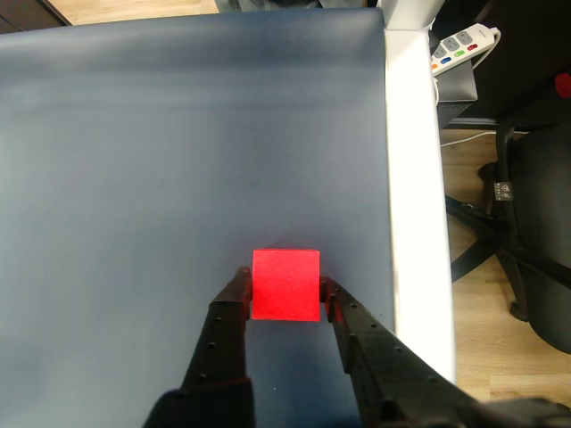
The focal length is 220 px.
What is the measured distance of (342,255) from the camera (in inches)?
6.47

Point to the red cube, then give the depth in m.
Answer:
(285,283), 0.125 m

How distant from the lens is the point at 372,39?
18.6 cm

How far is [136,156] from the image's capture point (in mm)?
191

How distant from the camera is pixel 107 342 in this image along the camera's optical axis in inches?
6.74

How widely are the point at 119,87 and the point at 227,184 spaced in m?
0.141

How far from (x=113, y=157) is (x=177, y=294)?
0.132 metres

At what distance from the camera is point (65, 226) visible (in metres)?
0.188

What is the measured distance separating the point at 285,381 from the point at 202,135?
0.197 meters

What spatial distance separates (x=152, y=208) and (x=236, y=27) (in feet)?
0.588

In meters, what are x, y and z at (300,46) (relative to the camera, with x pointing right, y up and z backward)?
(0.018, 0.146, -0.191)

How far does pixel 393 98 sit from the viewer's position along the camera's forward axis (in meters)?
0.179

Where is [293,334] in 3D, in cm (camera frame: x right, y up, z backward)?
(1.0, -8.4, -15.3)

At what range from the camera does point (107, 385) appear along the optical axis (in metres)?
0.167

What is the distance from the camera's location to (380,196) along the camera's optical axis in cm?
16.8

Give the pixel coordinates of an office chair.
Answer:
(535, 224)

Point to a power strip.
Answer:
[464,45]
